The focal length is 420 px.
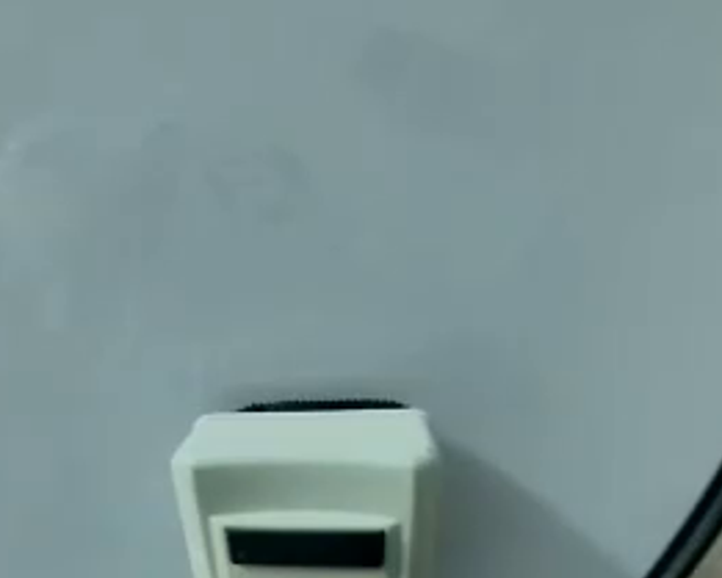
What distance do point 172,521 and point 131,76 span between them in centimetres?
11.9

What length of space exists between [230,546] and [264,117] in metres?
0.097

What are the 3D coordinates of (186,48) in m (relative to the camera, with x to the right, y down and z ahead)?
(-0.039, -0.059, 0.094)

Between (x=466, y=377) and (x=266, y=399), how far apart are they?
1.97 inches

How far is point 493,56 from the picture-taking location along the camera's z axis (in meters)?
0.099

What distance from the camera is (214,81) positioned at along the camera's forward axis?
3.74 inches

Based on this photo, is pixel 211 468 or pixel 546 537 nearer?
pixel 211 468

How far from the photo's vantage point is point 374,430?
3.54 inches

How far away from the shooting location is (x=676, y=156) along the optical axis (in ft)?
0.337

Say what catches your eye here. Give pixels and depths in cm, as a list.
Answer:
- white eraser (302,535): 7.6 cm

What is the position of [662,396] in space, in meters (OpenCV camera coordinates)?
(0.087, 0.026, 0.105)

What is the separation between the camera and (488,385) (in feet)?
0.336

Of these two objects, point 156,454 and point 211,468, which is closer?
point 211,468

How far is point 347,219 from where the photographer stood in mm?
99

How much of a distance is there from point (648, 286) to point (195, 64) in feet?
0.409

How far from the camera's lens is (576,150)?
3.99 inches

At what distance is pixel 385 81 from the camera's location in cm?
9.8

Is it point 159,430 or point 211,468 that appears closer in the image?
point 211,468
